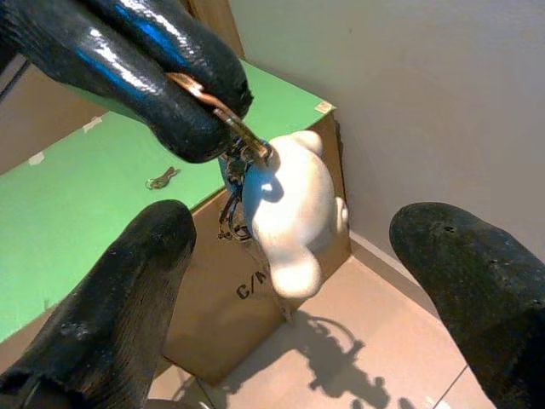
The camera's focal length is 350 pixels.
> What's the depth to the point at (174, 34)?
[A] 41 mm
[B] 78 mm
[B] 78 mm
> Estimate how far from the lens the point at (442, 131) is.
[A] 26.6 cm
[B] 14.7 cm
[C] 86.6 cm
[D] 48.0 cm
[D] 48.0 cm
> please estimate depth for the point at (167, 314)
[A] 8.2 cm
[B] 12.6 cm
[A] 8.2 cm
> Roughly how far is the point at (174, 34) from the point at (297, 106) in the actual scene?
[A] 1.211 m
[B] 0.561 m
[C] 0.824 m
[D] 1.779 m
[B] 0.561 m
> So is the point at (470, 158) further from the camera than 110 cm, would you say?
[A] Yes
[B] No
[B] No
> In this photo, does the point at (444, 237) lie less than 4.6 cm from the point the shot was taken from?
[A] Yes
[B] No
[B] No
